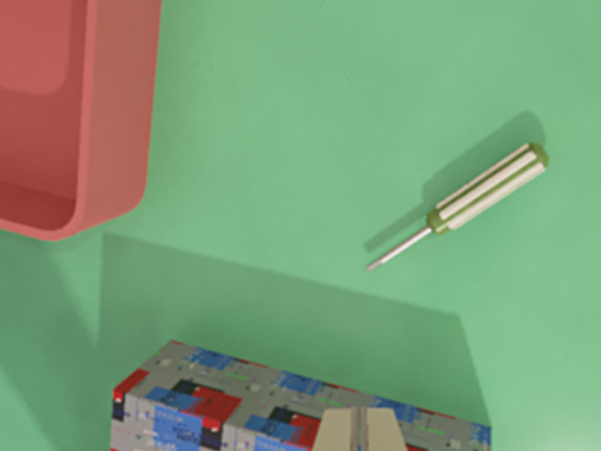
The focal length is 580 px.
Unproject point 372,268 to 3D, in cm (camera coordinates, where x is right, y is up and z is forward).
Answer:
(4.2, -2.5, 34.1)

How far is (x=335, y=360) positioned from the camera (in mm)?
376

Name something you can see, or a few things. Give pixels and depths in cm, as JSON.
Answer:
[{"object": "screwdriver", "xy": [477, 196], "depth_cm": 30.5}, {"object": "bin", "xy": [3, 68], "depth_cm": 39.4}]

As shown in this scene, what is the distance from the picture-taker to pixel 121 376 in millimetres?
434

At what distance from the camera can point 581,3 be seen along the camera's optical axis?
0.28 meters

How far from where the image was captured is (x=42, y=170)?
0.41m

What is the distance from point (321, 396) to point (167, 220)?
14.9cm

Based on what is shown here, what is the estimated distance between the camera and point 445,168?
1.055ft

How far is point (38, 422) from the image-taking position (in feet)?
1.55

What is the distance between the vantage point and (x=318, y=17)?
32.2 centimetres

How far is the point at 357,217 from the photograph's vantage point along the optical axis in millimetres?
346

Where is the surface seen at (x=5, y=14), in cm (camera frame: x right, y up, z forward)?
(-18.8, 13.6, 38.3)

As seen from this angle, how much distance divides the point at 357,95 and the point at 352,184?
5.2 centimetres
